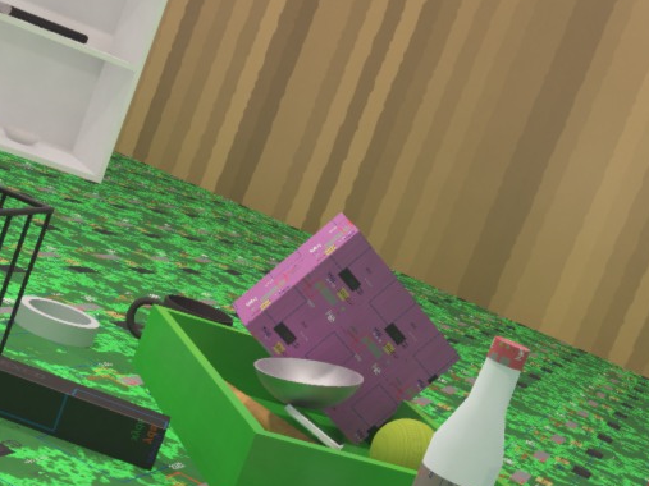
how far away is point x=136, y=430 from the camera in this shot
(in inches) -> 39.9 in.
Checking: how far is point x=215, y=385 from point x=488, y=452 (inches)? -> 11.8 in.
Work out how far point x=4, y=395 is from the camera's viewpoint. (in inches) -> 39.5 in.
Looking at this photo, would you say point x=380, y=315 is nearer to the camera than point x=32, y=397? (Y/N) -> N.
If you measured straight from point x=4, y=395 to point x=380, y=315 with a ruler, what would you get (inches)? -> 18.1 in.
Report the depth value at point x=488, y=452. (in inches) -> 35.8 in.
